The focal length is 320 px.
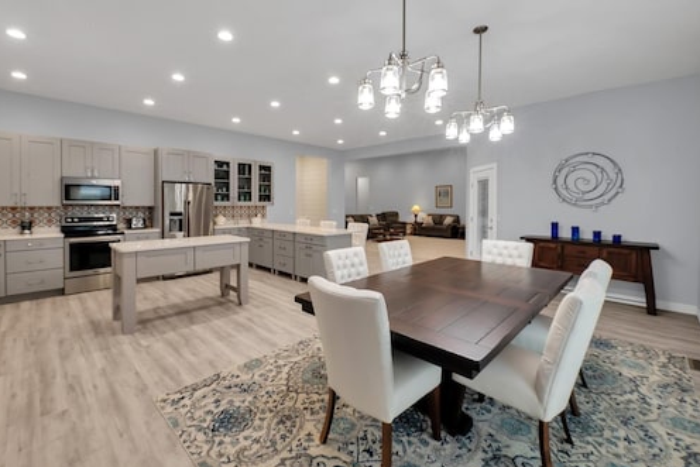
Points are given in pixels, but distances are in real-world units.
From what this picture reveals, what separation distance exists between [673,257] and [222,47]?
584 cm

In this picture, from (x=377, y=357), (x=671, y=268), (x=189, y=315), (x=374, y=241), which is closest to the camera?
(x=377, y=357)

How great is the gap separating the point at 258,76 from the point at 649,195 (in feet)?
17.0

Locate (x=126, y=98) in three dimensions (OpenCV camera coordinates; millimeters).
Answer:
(-3303, -1990, 4359)

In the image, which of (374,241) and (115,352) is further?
(374,241)

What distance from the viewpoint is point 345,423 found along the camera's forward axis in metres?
2.04

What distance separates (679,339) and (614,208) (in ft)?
6.04

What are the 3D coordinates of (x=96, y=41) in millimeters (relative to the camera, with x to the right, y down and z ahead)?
(-2420, -1825, 2778)

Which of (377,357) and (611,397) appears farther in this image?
(611,397)

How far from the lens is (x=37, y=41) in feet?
8.95

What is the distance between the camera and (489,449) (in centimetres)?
191

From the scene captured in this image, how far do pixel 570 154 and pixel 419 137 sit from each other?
3.23 metres

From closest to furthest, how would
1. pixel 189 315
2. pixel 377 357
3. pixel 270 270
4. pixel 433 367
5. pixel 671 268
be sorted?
pixel 377 357 < pixel 433 367 < pixel 189 315 < pixel 671 268 < pixel 270 270

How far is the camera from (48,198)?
4169 mm

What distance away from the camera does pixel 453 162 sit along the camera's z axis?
12214mm

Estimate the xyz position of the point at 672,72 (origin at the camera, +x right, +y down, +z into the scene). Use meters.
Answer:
(3.71, -1.89, 4.08)

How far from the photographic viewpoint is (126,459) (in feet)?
5.43

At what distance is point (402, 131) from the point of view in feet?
22.8

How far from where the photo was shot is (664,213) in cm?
445

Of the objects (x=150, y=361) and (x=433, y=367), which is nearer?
(x=433, y=367)

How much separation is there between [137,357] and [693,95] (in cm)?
666

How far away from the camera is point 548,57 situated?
352 centimetres

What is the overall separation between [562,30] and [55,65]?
5121mm
